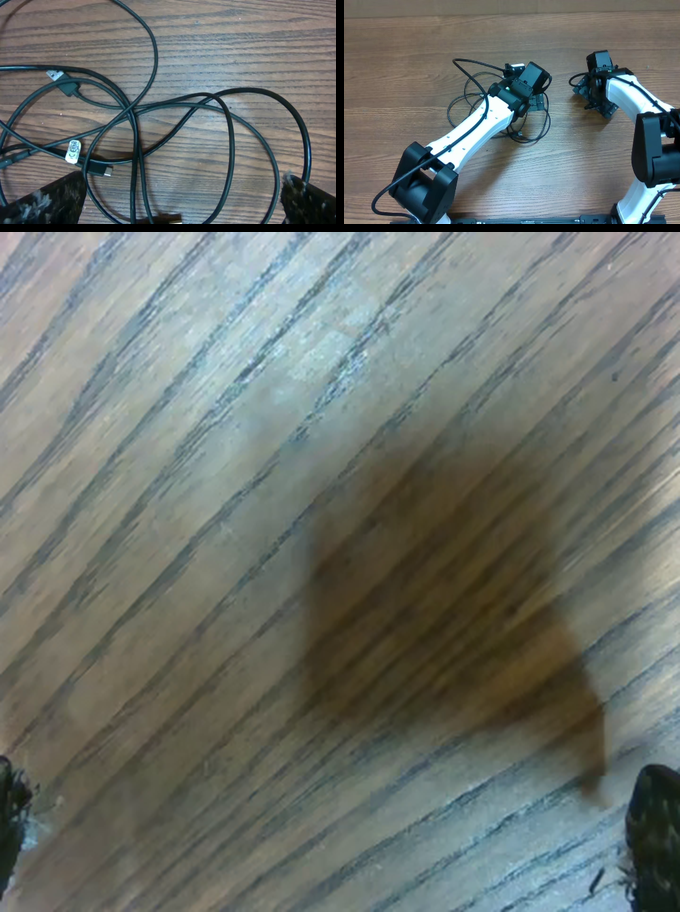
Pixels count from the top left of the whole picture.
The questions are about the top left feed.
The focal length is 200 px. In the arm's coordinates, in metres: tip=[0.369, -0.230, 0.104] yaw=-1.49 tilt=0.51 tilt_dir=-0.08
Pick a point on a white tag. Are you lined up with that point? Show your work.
White tag: at (73, 151)
Spot straight below the gripper: (175, 151)
Offset right in the image ≈ -0.093 m
Offset up in the image ≈ 0.001 m
Image right, in the arm's axes = (cos(yaw), sin(yaw)) = (cos(-1.49), sin(-1.49)) = (0.081, -0.997)
Image up, in the arm's axes = (-sin(yaw), cos(yaw)) = (0.997, 0.081)
Move = offset right × image right + offset up × image up = -0.093 × (0.081, -0.997) + 0.001 × (0.997, 0.081) = (-0.007, 0.093) m
Target = tip + move = (0.369, -0.230) + (-0.007, 0.093) = (0.362, -0.137) m
Length of the move = √((-0.007)² + 0.093²) = 0.093 m
Lined up (within 0.02 m)? 0.093 ≥ 0.02, so no
